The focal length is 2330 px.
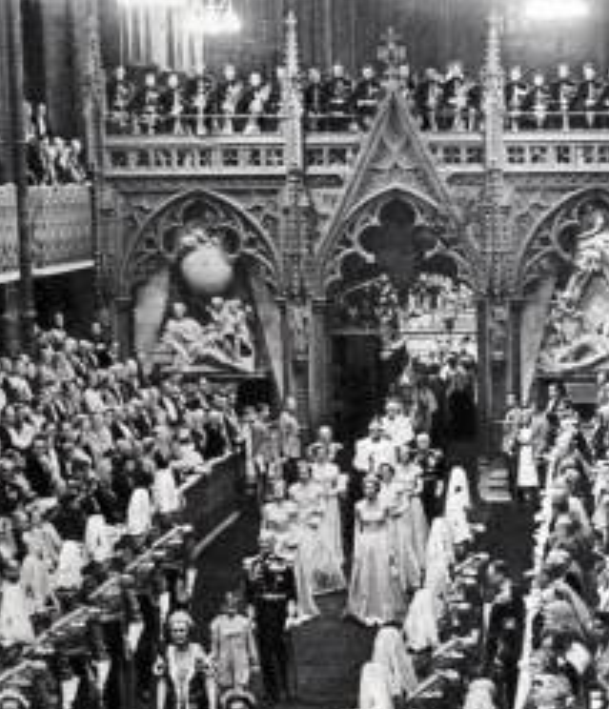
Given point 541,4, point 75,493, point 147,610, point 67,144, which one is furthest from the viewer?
point 541,4

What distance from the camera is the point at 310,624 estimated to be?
25.8 meters

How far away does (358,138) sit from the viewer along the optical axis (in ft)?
129

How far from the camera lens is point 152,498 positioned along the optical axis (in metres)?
27.3

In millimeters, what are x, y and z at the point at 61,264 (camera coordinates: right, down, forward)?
(-3895, -1437, 37474)

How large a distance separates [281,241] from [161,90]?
11.8 ft

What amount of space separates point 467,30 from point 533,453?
2776cm

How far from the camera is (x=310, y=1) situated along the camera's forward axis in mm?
53636

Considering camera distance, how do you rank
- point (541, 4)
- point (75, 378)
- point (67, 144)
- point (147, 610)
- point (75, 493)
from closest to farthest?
point (147, 610), point (75, 493), point (75, 378), point (67, 144), point (541, 4)

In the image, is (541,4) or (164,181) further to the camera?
(541,4)

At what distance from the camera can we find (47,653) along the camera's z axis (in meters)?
18.5

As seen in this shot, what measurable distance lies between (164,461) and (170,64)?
1730cm

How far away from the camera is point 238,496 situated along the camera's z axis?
35003mm

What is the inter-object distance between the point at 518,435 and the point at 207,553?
20.3ft

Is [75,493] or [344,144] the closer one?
[75,493]

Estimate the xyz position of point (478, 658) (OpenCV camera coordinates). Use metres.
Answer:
(1.24, 2.16, 16.45)

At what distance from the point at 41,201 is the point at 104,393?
4858mm

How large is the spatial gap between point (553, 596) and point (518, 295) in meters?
23.4

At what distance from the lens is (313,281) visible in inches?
1548

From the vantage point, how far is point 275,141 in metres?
39.5

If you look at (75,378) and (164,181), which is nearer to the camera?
(75,378)

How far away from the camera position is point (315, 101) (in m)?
40.2

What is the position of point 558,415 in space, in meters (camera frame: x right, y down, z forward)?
(3.49, 0.84, 31.87)
